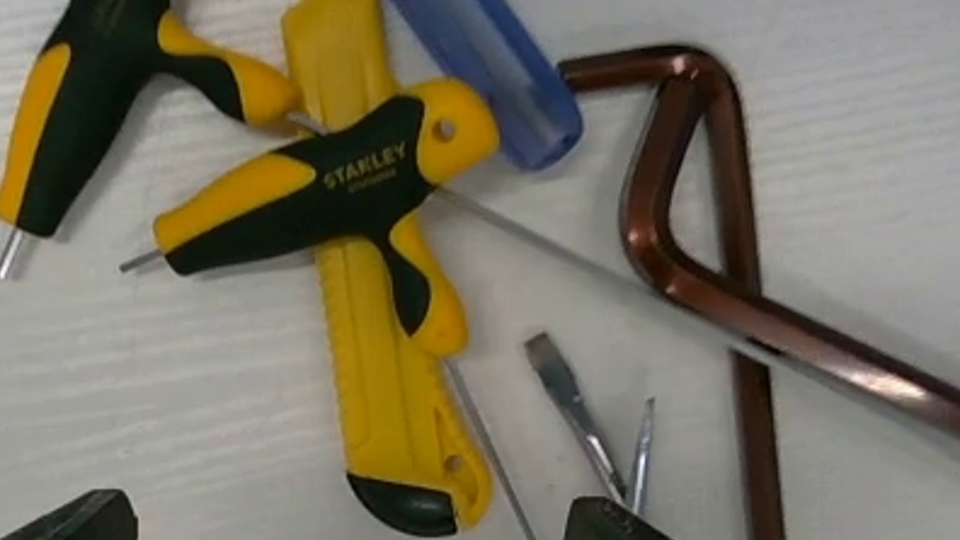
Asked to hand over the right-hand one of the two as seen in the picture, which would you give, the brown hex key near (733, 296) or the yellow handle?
the brown hex key
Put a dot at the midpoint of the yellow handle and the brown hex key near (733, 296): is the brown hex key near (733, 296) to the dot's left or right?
right
